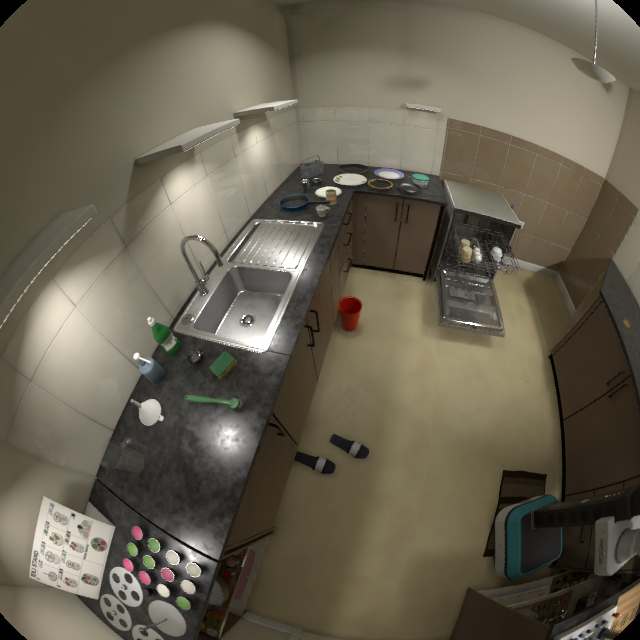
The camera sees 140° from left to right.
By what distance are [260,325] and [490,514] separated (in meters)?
1.875

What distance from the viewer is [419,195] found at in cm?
175.4

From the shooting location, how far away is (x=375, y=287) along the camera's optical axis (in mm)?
2356

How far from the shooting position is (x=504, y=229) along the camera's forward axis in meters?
1.818

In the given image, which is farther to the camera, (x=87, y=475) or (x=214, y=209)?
(x=214, y=209)

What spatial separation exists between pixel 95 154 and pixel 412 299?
2.370 metres

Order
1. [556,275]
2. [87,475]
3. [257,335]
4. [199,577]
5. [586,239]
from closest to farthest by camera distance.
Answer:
1. [199,577]
2. [87,475]
3. [257,335]
4. [586,239]
5. [556,275]

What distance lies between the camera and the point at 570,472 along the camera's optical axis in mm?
1003

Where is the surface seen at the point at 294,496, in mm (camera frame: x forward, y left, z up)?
(1344, 156, -1080)

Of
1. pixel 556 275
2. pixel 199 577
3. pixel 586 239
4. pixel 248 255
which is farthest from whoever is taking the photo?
pixel 556 275

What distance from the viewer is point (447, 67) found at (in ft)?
3.965

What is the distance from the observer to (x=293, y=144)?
203.4 centimetres

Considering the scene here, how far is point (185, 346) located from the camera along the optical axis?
1038 mm

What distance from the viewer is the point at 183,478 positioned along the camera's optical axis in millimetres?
697

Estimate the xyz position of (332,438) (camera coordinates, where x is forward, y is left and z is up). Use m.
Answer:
(1.552, -0.080, -0.756)

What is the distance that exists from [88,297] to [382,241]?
211.2 centimetres

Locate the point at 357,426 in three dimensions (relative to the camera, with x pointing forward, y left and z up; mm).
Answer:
(1606, -246, -698)

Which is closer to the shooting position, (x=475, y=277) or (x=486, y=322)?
(x=486, y=322)

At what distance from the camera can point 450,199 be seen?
1.784m

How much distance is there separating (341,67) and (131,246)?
2.148 metres

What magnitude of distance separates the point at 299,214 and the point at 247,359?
1079mm

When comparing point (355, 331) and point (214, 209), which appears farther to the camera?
point (355, 331)

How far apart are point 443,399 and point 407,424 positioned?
33.1cm
